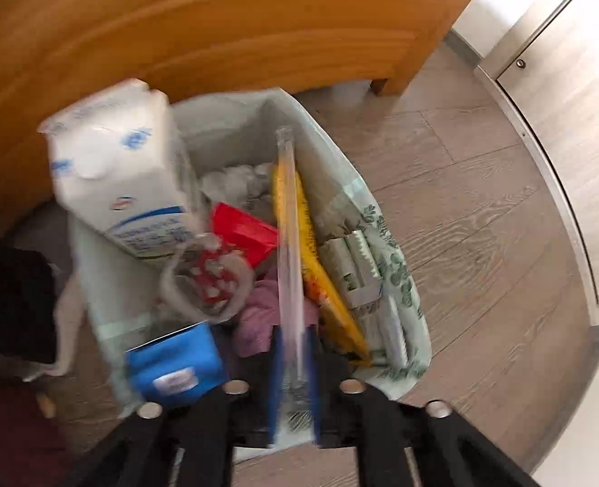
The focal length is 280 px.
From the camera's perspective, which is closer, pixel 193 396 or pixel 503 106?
pixel 193 396

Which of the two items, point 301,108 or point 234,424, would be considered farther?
point 301,108

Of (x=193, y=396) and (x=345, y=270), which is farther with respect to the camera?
(x=345, y=270)

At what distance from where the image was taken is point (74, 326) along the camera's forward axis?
0.273m

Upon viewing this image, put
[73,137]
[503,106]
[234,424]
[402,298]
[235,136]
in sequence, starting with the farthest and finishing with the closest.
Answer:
[503,106]
[235,136]
[402,298]
[73,137]
[234,424]

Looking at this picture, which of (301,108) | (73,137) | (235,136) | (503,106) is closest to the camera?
(73,137)

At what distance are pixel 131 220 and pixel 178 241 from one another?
0.058m

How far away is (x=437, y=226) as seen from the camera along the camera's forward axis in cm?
43.9

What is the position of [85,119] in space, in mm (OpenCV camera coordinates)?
(-117, -72, 110)

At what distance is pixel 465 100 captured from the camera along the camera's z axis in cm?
57.7

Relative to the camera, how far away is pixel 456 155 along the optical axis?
0.501 m

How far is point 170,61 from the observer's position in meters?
0.228

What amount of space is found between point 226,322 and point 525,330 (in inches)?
23.11

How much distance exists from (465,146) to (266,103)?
50.7cm

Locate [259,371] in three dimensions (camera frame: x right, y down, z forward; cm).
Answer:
(-1.3, 4.2, 8.5)

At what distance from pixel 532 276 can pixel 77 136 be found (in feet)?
2.436

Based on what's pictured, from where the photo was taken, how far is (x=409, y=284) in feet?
0.595

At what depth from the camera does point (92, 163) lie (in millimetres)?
110

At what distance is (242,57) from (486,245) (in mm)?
512

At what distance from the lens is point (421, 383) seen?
36.1cm

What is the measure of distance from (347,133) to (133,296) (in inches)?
16.37

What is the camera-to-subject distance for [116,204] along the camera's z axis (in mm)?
142

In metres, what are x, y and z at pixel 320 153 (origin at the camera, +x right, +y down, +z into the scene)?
(0.017, -0.071, 0.212)
